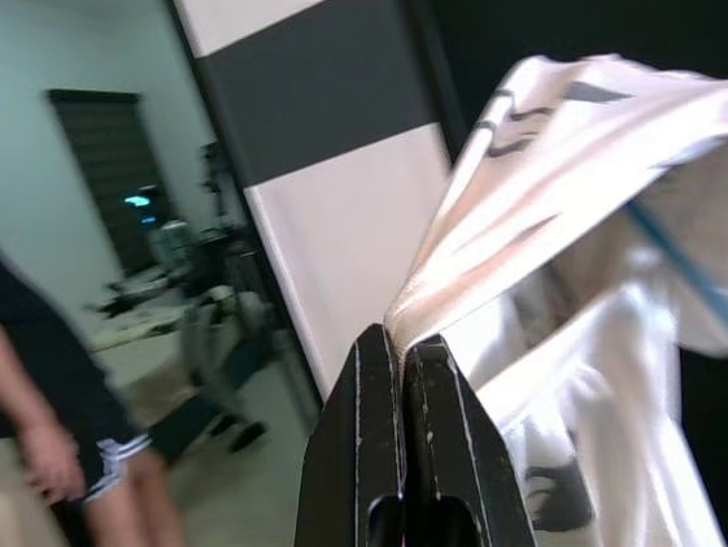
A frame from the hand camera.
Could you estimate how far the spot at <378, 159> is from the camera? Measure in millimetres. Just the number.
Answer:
866
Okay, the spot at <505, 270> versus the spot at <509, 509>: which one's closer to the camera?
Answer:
spot at <509, 509>
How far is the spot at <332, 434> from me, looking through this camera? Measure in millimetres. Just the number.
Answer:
76
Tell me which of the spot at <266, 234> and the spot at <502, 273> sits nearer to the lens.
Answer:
spot at <502, 273>
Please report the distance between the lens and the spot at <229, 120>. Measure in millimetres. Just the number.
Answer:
916
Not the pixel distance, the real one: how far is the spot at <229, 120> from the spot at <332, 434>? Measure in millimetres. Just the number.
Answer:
920
